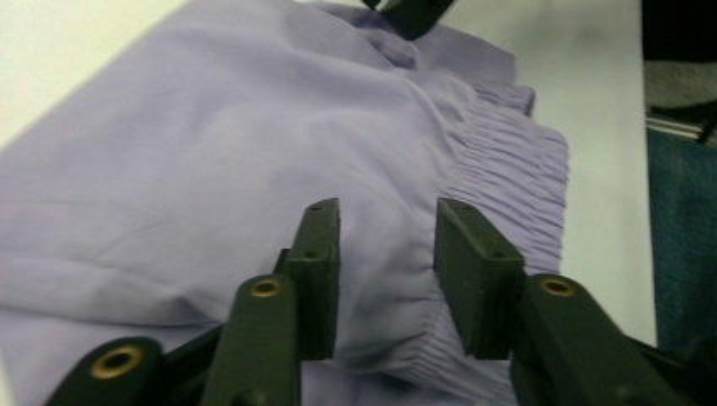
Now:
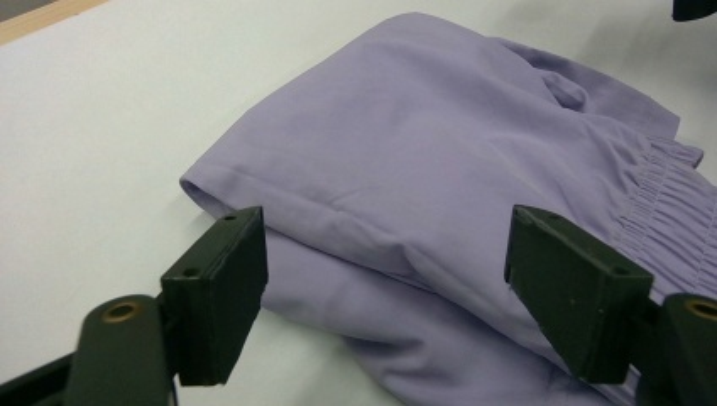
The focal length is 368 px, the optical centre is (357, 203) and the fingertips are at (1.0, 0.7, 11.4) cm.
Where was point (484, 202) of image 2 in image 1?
[293, 208]
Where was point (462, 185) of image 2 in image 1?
[270, 192]
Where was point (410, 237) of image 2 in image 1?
[194, 283]
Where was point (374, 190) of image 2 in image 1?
[155, 227]
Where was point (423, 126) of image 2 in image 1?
[229, 125]
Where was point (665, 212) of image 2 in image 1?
[494, 171]
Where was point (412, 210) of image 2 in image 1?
[202, 243]
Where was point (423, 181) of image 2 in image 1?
[222, 200]
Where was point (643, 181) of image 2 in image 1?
[471, 140]
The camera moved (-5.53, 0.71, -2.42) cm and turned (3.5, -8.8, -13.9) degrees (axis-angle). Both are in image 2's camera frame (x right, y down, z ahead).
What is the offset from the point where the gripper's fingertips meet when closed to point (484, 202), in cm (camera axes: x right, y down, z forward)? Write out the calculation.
Same point in image 1: (293, 208)
Lens distortion: small
With the camera's turn undone = (293, 208) rotated by (-3.5, 8.8, 13.9) degrees = (348, 222)
Shift in x = 348 - 484 = -136 px
Pixels from centre = 348 - 357 = -9 px
Depth = (focal length · move right - pixels from centre · move ahead) / shift = (368 · (-5.53) - (-9) · (-2.42)) / (-136) = (-2035.04 - 21.78) / (-136) = -2056.82 / (-136) = 15.1 cm
Right of the camera = (x - centre x) · depth / focal length = (484 - 357) · 15.1 / 368 = 5.2 cm
Down from the camera = (y - centre y) · depth / focal length = (202 - 203) · 15.1 / 368 = 0.0 cm
Offset = (right, down, depth) - fingertips = (5.2, 0.0, 15.1) - (1.0, 0.7, 11.4) = (4.2, -0.7, 3.7) cm
Between the fingers? no
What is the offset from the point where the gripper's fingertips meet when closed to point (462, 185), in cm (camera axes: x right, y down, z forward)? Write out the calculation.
Same point in image 1: (270, 192)
Lens distortion: small
With the camera's turn undone = (270, 192) rotated by (-3.5, 8.8, 13.9) degrees = (330, 201)
Shift in x = 330 - 462 = -132 px
Pixels from centre = 330 - 357 = -27 px
Depth = (focal length · move right - pixels from centre · move ahead) / shift = (368 · (-5.53) - (-27) · (-2.42)) / (-132) = (-2035.04 - 65.34) / (-132) = -2100.38 / (-132) = 15.9 cm
Right of the camera = (x - centre x) · depth / focal length = (462 - 357) · 15.9 / 368 = 4.5 cm
Down from the camera = (y - centre y) · depth / focal length = (185 - 203) · 15.9 / 368 = -0.8 cm
Offset = (right, down, depth) - fingertips = (4.5, -0.8, 15.9) - (1.0, 0.7, 11.4) = (3.5, -1.5, 4.5) cm
Between the fingers? no
